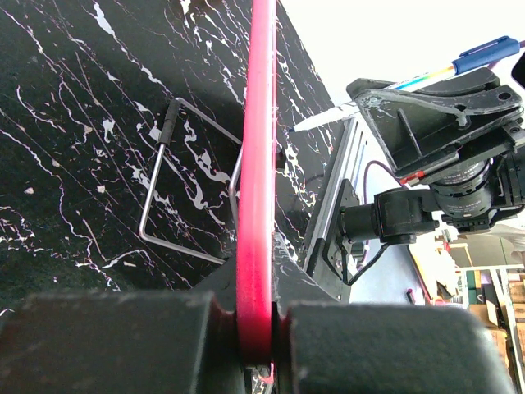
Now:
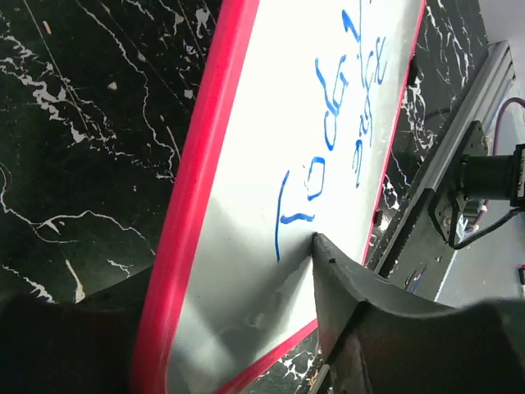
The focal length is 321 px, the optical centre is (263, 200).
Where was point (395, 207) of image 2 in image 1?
[295, 258]
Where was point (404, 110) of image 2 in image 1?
[287, 178]
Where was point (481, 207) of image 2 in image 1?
[365, 246]
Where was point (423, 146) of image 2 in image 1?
[308, 204]
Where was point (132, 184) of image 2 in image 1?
[52, 276]
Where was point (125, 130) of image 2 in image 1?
[43, 228]
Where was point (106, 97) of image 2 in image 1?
[23, 201]
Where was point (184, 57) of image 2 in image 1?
[94, 159]
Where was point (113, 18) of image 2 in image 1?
[28, 134]
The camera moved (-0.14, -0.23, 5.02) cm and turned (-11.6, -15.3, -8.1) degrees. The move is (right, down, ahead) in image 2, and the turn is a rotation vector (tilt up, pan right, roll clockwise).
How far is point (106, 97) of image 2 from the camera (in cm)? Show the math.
In image 1: (23, 201)
Lens distortion: small
Without the rotation = (23, 201) rotated by (11.6, 15.3, 8.1) degrees = (138, 115)
Parallax in x = 138 - 106 = 32 px
Pixels from centre = 138 - 263 = -125 px
Depth = (focal length · move right - pixels from centre · move ahead) / parallax = (321 · (-0.14) - (-125) · 5.02) / 32 = (-44.94 - (-627.5)) / 32 = 582.56 / 32 = 18.2 cm
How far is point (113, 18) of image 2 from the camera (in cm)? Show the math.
In image 1: (28, 134)
Lens distortion: small
Without the rotation = (28, 134) rotated by (11.6, 15.3, 8.1) degrees = (144, 52)
Parallax in y = 52 - 18 = 34 px
Pixels from centre = 52 - 200 = -148 px
Depth = (focal length · move down - pixels from centre · move ahead) / parallax = (321 · (-0.23) - (-148) · 5.02) / 34 = (-73.83 - (-742.96)) / 34 = 669.13 / 34 = 19.7 cm
